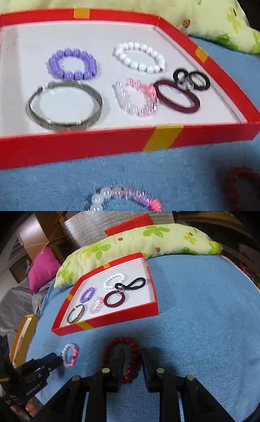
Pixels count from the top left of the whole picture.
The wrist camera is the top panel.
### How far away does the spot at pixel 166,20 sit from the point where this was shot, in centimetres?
39.7

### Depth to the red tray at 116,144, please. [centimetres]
16.8

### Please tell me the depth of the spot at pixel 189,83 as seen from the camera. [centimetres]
28.1

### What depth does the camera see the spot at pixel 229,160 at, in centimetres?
21.0

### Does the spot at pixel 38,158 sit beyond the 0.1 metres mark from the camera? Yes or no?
yes

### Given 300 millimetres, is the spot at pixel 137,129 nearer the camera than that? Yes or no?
yes

